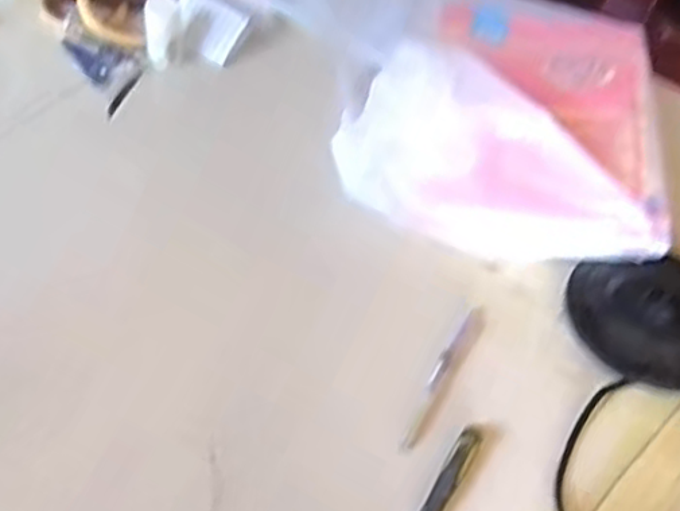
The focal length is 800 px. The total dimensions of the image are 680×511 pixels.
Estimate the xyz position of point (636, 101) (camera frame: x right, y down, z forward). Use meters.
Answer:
(0.277, -0.141, 0.789)

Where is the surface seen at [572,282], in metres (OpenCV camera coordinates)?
(0.194, 0.025, 0.683)

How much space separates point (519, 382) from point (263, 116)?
13.60 inches

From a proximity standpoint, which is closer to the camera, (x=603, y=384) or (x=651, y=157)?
(x=603, y=384)

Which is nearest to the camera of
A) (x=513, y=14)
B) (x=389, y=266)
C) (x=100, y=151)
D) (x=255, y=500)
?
(x=255, y=500)

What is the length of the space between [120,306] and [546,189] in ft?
1.204

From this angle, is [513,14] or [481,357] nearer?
[481,357]

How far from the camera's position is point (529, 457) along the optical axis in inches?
22.88

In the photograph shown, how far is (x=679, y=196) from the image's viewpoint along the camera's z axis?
76.7 cm

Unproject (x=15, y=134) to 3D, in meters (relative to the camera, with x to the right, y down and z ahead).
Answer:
(-0.303, -0.111, 0.744)

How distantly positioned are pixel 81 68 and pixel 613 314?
1.771ft

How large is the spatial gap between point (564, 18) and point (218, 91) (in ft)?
1.208

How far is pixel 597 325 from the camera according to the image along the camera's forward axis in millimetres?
660

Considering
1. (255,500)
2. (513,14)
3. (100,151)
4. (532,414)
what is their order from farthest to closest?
(513,14) > (100,151) > (532,414) > (255,500)

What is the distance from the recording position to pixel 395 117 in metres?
0.682

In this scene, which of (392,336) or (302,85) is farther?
(302,85)

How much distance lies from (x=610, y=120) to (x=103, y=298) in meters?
0.483

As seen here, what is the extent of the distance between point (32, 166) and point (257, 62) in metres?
0.243

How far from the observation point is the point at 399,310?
64.3 centimetres

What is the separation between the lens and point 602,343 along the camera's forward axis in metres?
0.652

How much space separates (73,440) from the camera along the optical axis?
0.560 m

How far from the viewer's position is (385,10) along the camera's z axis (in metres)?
0.864

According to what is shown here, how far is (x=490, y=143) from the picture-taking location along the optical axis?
0.691 meters
